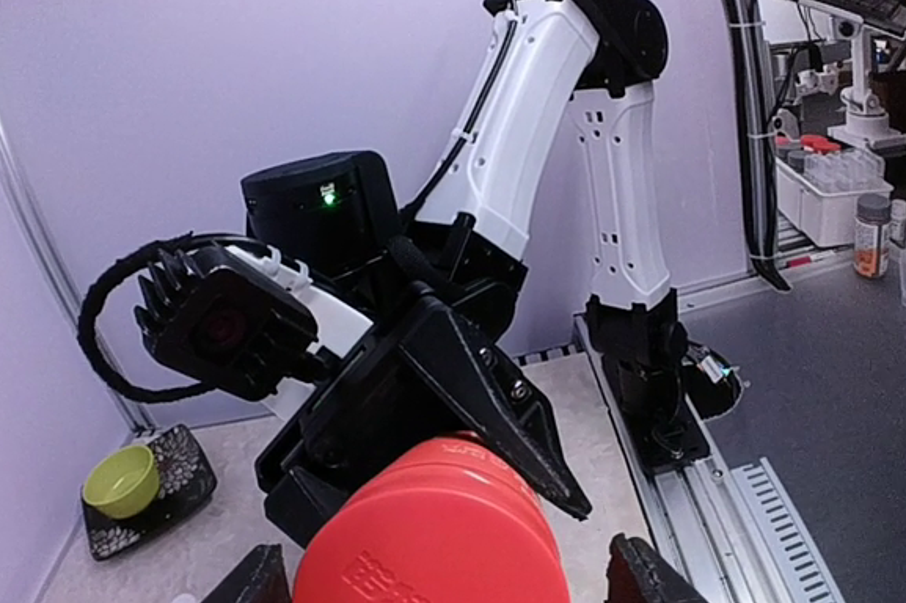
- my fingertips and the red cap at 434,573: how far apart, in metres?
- Approximately 0.011 m.
